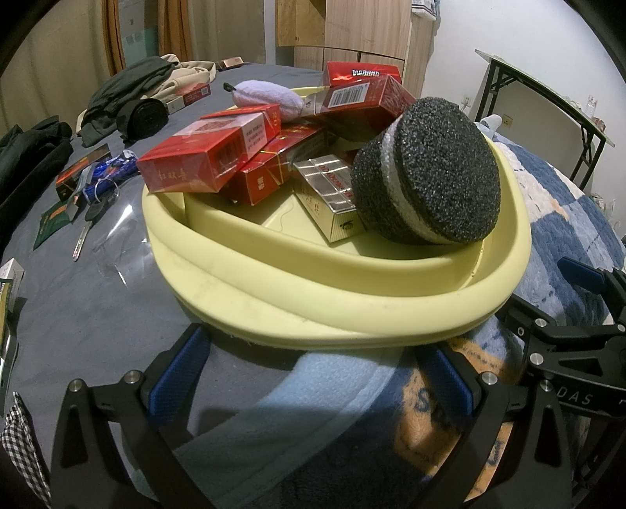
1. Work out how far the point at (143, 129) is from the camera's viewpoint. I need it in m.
0.222 m
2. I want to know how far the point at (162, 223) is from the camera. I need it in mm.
91 mm
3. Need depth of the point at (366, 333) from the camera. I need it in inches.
2.6 in
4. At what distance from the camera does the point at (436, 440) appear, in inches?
2.7 in
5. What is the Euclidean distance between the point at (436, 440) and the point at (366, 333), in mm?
66 mm
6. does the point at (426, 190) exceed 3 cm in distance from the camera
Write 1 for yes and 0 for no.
1
